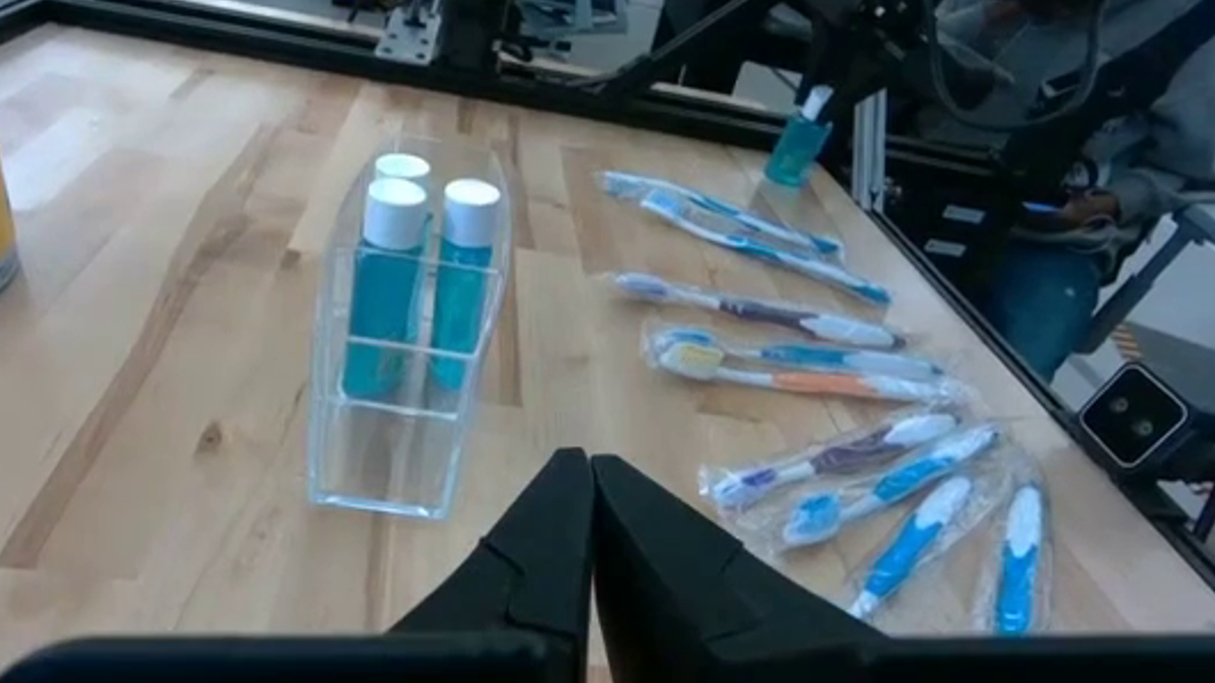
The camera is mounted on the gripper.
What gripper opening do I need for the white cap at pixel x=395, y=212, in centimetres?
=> 2.3 cm.
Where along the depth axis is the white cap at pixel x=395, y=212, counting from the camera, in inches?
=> 11.1 in.
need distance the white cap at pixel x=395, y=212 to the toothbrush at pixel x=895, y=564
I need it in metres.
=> 0.250 m.
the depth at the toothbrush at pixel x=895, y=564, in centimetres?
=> 30.9 cm.
